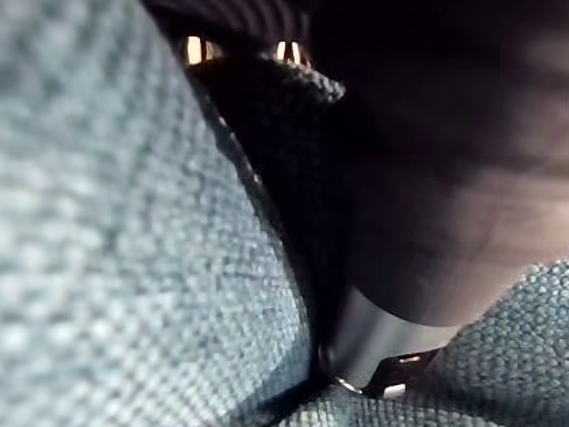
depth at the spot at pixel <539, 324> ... 0.08 metres
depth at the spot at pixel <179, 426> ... 0.07 metres
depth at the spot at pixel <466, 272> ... 0.07 metres
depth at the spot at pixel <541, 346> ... 0.08 metres
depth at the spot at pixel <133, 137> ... 0.05 metres
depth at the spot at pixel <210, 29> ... 0.09 metres
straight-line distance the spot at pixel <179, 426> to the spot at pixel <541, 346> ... 0.07 metres
